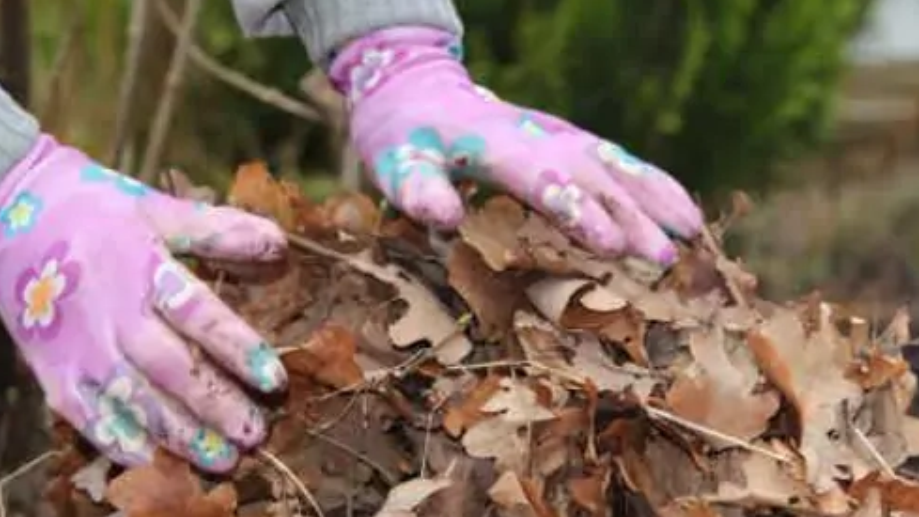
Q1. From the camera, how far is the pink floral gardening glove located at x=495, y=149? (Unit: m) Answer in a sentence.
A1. The camera is 1.47 m from the pink floral gardening glove located at x=495, y=149.

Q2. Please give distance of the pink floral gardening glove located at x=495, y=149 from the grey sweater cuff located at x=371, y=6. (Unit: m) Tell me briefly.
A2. Somewhere around 0.13 m.

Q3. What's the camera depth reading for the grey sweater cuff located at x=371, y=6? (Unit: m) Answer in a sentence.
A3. I'd estimate 1.55 m.

